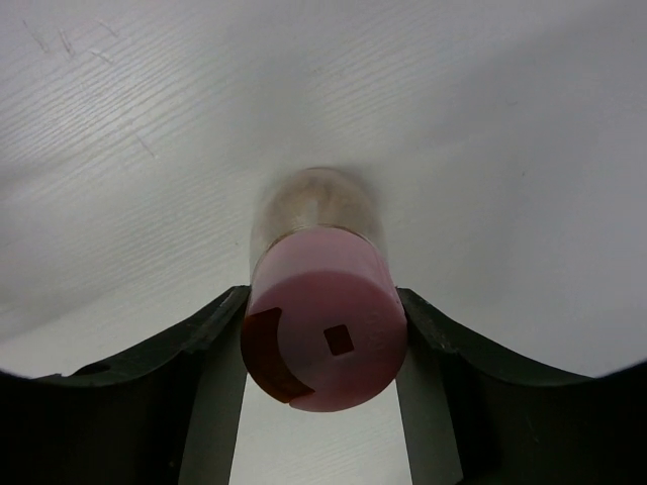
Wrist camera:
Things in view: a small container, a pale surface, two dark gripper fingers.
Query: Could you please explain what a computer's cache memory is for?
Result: It keeps frequently used data close to the processor so that it can be reached more quickly.
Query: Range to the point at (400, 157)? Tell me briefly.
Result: The point at (400, 157) sits 7.9 inches from the camera.
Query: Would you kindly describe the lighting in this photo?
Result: The lighting is rather dim and soft, with faint shadows across the pale surface.
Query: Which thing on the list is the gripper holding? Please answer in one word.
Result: Container
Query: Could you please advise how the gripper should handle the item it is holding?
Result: Keep a gentle, steady grip on its sides so that it isn't squeezed too hard or dropped.
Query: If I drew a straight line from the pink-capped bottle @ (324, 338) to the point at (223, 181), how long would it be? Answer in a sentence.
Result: A straight line from the pink-capped bottle @ (324, 338) to the point at (223, 181) would be 4.7 inches long.
